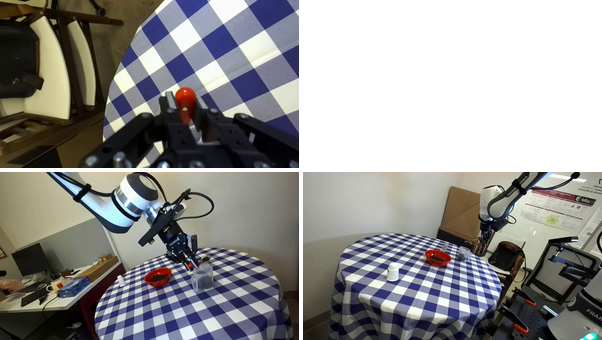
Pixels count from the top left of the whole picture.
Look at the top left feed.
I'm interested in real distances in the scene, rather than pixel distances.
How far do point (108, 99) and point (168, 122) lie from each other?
1.079ft

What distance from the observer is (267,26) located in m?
0.258

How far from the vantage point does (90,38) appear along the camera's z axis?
109.8cm

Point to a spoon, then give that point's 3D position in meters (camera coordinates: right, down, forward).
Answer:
(185, 95), at (0.033, 0.011, 0.155)

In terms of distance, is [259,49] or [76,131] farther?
[76,131]

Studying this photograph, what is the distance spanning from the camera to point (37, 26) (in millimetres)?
792

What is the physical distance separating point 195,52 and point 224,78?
2.65 inches

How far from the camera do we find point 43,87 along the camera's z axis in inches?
34.13

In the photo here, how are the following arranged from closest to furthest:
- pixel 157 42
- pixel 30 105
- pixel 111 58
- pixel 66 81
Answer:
pixel 157 42 < pixel 66 81 < pixel 30 105 < pixel 111 58

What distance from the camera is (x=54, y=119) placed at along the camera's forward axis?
0.778 metres

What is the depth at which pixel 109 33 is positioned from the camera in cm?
143.9

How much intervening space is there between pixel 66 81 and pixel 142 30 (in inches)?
21.64

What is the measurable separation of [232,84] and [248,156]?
240 millimetres

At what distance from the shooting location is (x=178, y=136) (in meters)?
0.093

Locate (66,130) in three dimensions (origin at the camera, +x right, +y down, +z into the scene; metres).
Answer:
(-0.454, 0.254, 0.940)

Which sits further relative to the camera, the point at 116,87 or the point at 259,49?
the point at 116,87

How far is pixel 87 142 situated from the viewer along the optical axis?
103.7 cm

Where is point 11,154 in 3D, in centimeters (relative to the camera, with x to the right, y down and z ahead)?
(-66.0, 33.7, 82.4)
